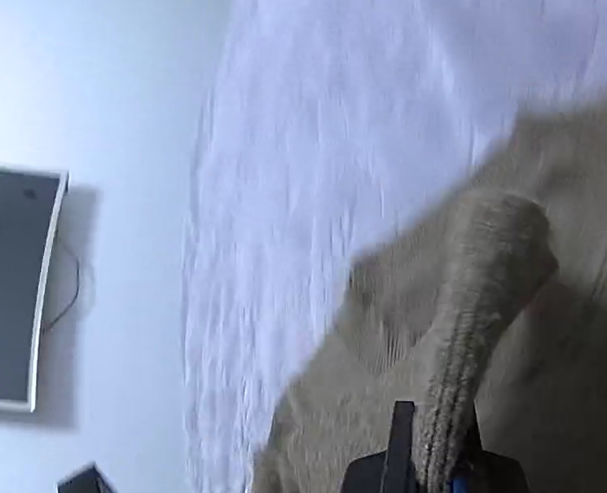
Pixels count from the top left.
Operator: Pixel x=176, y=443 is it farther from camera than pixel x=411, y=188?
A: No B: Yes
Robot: B
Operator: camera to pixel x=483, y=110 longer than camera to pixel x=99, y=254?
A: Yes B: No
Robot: B
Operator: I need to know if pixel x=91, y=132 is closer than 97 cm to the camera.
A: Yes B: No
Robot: B
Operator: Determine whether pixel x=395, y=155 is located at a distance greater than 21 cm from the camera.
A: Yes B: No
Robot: A
